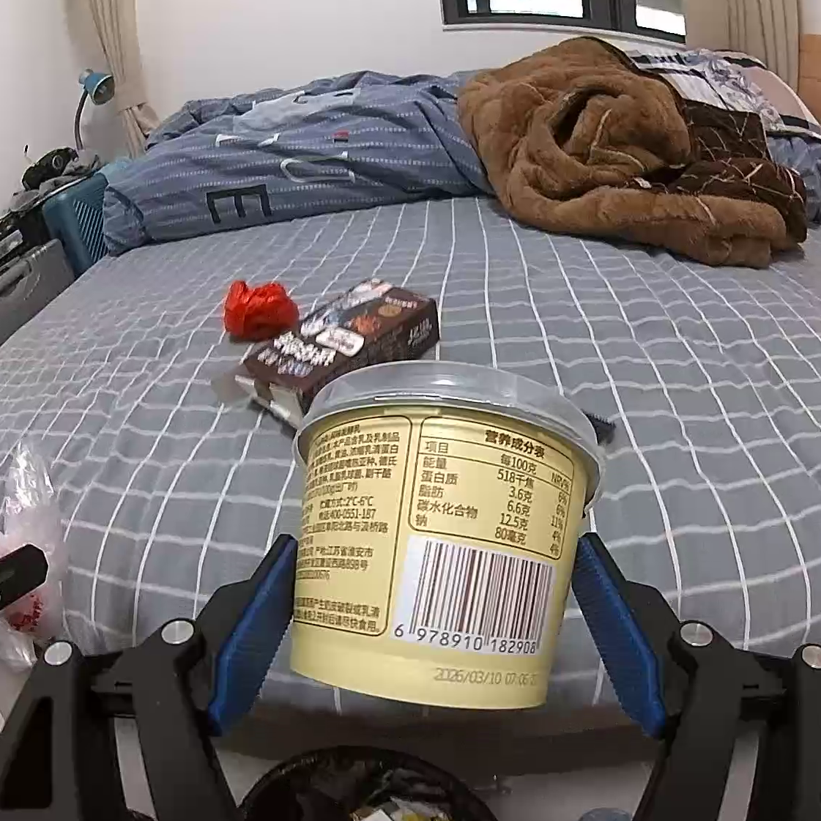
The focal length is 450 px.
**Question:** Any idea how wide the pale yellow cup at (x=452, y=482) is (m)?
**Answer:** 0.065 m

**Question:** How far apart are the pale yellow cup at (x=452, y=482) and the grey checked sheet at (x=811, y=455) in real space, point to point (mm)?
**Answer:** 339 mm

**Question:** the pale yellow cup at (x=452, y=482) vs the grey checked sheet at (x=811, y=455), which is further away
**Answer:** The grey checked sheet

